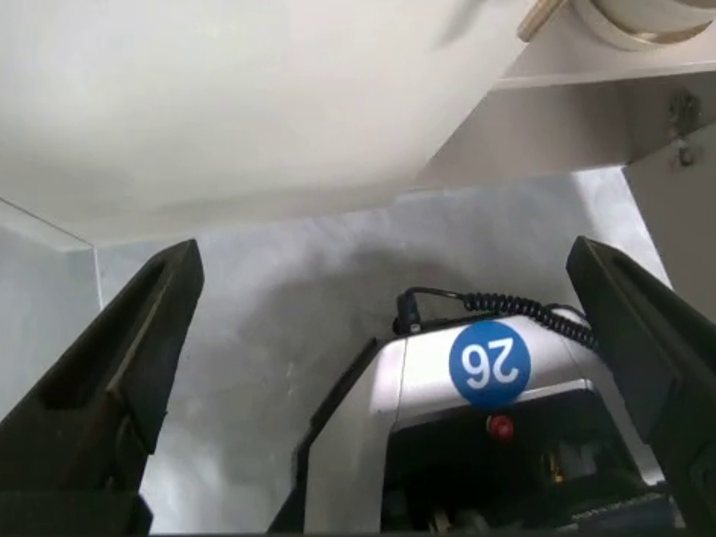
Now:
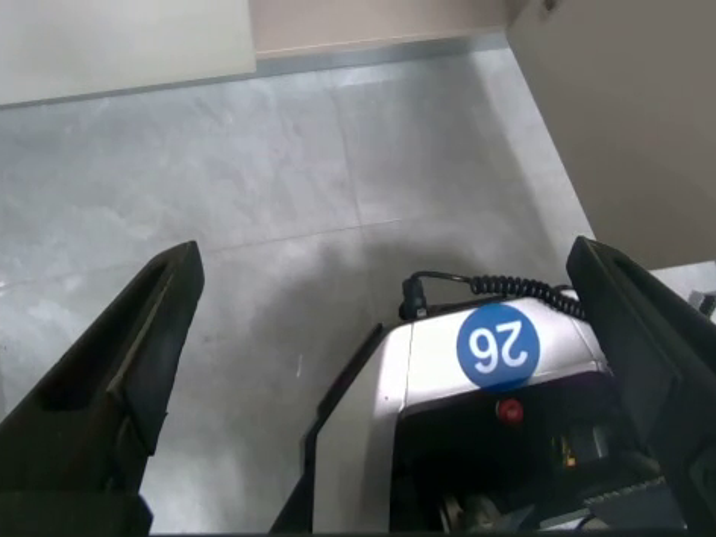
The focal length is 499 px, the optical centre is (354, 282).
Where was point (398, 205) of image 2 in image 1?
hidden
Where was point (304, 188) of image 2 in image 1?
hidden
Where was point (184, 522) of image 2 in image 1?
out of view
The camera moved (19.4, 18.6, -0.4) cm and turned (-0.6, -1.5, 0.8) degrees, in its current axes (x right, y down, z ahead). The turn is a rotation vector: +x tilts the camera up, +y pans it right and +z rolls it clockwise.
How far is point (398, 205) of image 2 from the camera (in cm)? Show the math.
In image 1: hidden, so can't triangulate
Estimated depth ≈ 81.2 cm
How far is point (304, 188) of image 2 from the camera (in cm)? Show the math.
In image 1: hidden, so can't triangulate
Estimated depth ≈ 78.9 cm
